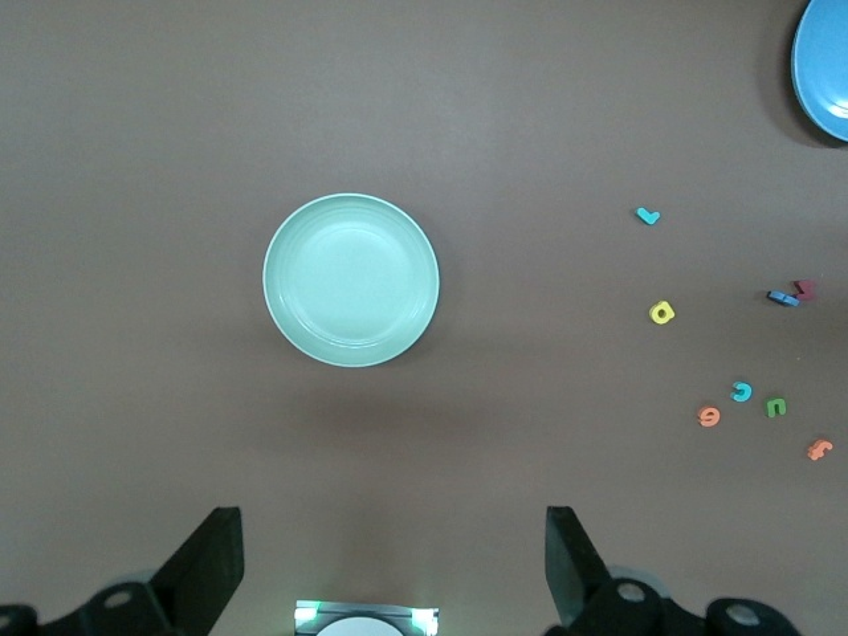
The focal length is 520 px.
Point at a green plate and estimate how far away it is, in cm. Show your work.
Position in the image: (351, 281)
Edges: (263, 280), (440, 280)
Size in the image = 440 - 263 = 177 px
Physical size ~ 20.0 cm
Distance from the camera = focal length * physical size / size in the image = 520 * 20.0 / 177 = 58.8 cm
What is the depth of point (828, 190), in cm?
60.4
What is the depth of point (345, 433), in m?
0.647
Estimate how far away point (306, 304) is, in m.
0.604
